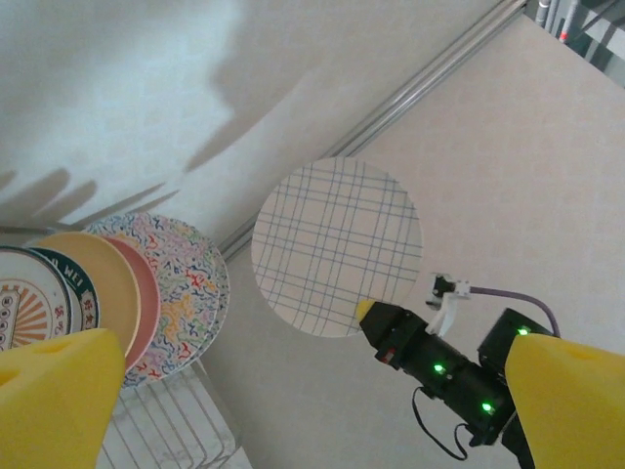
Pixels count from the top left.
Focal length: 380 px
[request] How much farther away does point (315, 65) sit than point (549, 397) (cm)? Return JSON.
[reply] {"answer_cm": 50.6}
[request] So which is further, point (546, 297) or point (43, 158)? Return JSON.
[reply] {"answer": "point (546, 297)"}
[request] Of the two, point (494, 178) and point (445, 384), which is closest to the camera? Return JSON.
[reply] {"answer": "point (445, 384)"}
